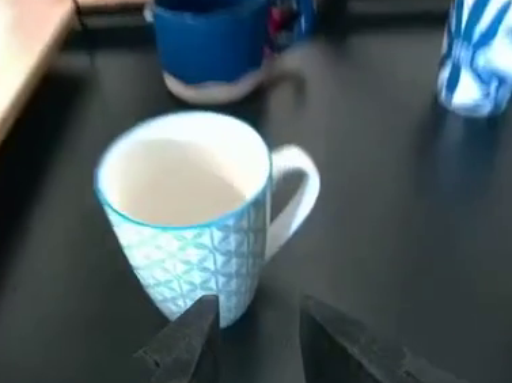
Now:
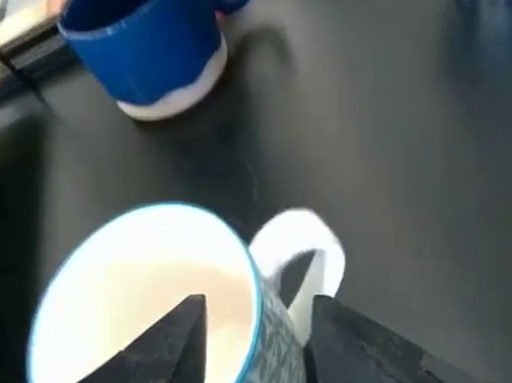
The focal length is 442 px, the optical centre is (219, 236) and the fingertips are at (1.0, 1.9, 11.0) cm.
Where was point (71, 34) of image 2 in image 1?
[157, 9]
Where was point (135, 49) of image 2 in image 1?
[201, 40]
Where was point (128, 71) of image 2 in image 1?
[189, 52]
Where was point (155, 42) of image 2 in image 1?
[218, 41]
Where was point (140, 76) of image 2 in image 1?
[195, 60]
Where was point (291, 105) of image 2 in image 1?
[296, 129]
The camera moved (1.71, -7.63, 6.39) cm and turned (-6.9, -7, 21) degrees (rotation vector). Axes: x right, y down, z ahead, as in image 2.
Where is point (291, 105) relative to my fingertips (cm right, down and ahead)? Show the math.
Same point in image 1: (296, 129)
Lens distortion: small
Without the rotation = (296, 129) rotated by (6.9, 7, -21) degrees = (299, 36)
Shift in y = 36 - 105 = -69 px
Pixels from centre = 36 - 236 = -200 px
Depth = (focal length * move down - pixels from centre * move ahead) / shift = (442 * (-7.63) - (-200) * 6.39) / (-69) = (-3372.46 - (-1278)) / (-69) = -2094.46 / (-69) = 30.4 cm
Right of the camera = (x - centre x) * depth / focal length = (291 - 219) * 30.4 / 442 = 5.0 cm
Down from the camera = (y - centre y) * depth / focal length = (105 - 236) * 30.4 / 442 = -9.0 cm
From the fingertips = (right, down, depth) - fingertips = (5.0, -9.0, 30.4) - (1.0, 1.9, 11.0) = (4.0, -10.9, 19.4) cm
Is that point where the fingertips would close? no
